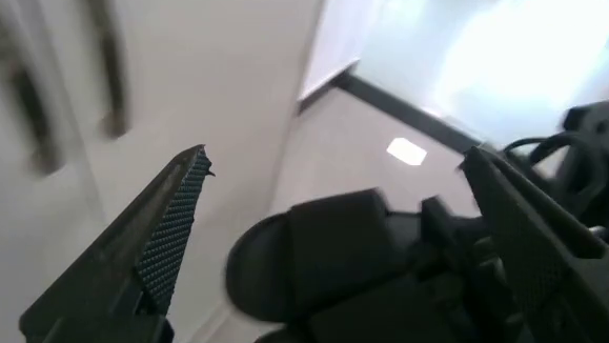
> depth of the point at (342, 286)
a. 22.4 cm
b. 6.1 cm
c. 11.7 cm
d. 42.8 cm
a
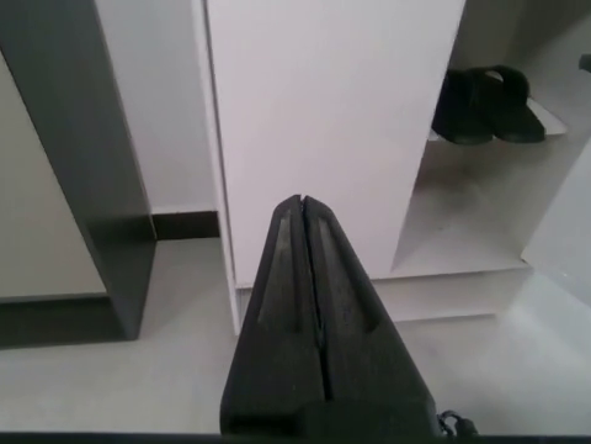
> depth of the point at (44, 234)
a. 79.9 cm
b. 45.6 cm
b
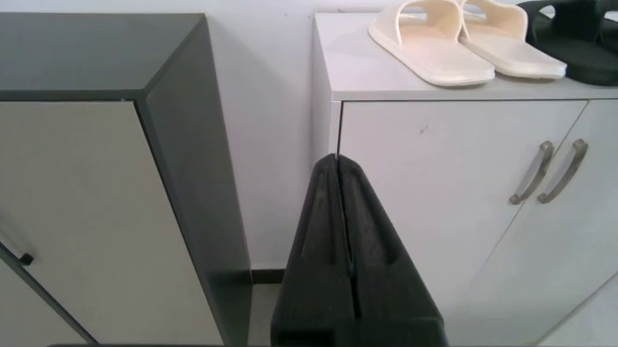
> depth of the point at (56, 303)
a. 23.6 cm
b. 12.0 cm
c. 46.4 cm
c
